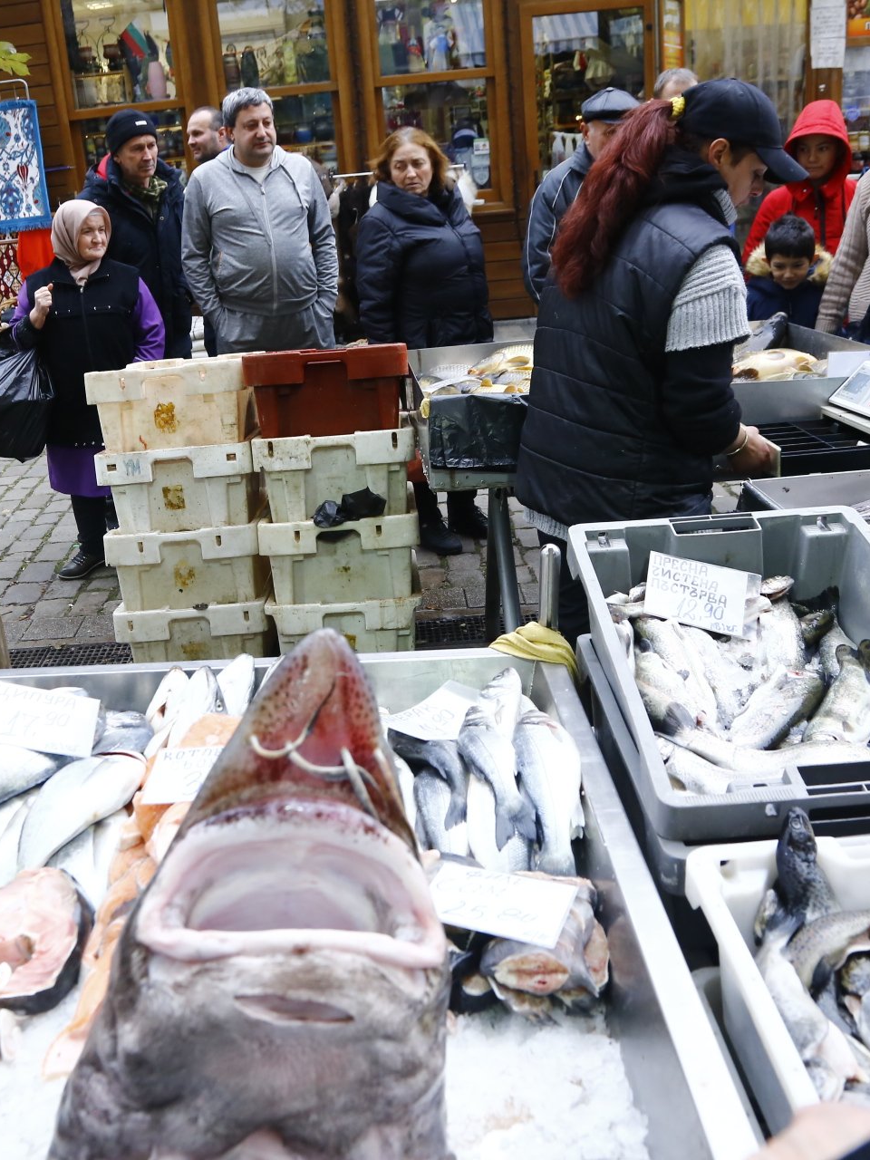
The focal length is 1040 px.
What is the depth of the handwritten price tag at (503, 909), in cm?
192.1
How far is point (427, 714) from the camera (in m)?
2.518
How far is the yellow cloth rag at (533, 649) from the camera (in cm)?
279.5
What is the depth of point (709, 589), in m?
2.818
